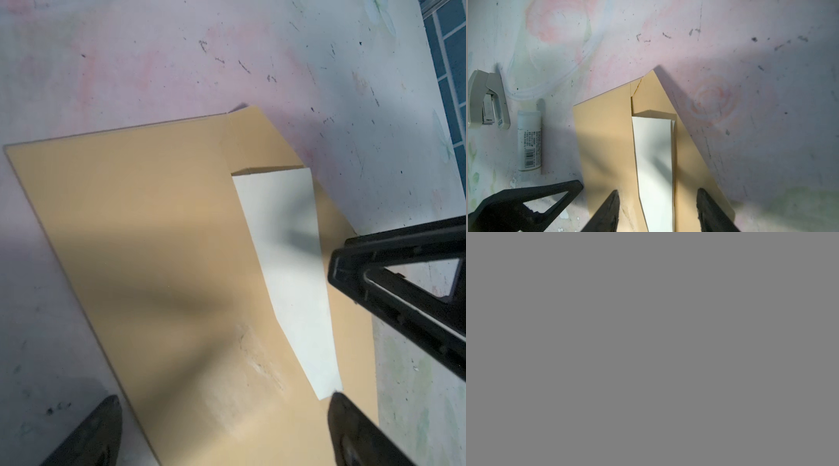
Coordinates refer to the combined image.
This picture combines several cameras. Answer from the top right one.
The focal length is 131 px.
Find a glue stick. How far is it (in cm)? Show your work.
Location: (528, 140)
Edges: (529, 111), (529, 170)
Span in the image = 170 - 111 = 59 px
Actual span ≈ 8.1 cm
Depth = focal length · actual span / span in the image = 131 · 8.1 / 59 = 18.0 cm
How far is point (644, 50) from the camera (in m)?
0.131
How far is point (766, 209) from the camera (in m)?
0.095
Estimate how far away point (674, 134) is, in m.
0.118
